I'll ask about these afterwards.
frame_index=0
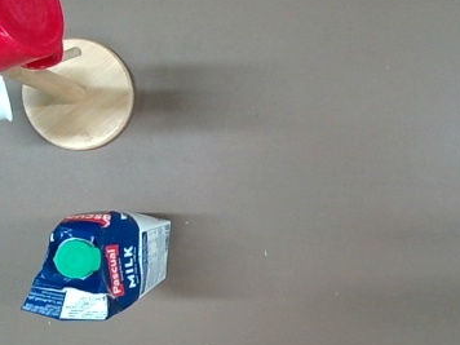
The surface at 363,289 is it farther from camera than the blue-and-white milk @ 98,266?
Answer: yes
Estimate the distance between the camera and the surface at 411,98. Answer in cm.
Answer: 57.6cm
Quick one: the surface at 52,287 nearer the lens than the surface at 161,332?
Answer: yes
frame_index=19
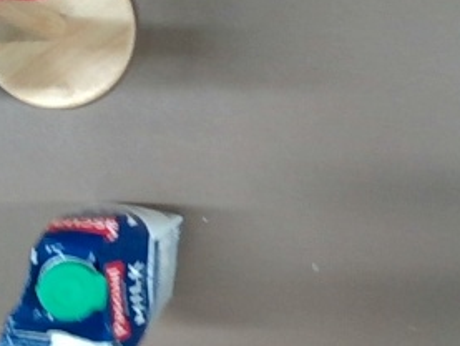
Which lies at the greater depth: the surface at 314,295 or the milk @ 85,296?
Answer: the surface at 314,295
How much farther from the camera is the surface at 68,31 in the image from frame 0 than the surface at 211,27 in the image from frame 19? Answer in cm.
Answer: 9.1cm
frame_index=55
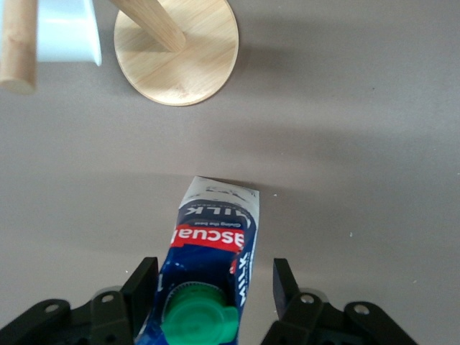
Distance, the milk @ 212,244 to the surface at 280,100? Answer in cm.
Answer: 19.5cm
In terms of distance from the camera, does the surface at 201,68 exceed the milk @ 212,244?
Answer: yes
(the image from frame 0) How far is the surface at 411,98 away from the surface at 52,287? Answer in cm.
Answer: 43.0cm
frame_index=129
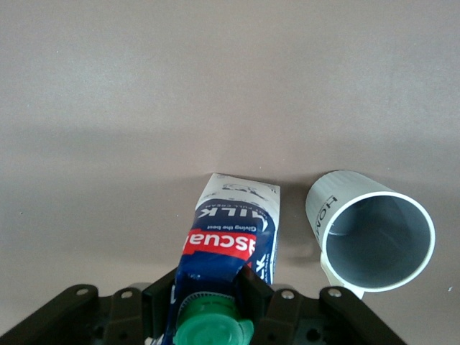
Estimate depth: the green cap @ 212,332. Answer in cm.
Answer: 11.1cm
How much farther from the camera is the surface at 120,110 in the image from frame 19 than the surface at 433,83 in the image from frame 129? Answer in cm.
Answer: 26.0cm
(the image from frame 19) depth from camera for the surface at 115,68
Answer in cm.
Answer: 51.8cm
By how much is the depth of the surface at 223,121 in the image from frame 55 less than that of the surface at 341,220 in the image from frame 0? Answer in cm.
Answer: 28.2cm
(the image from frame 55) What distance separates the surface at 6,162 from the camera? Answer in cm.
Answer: 32.0cm
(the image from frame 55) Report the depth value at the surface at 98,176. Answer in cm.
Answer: 31.9cm
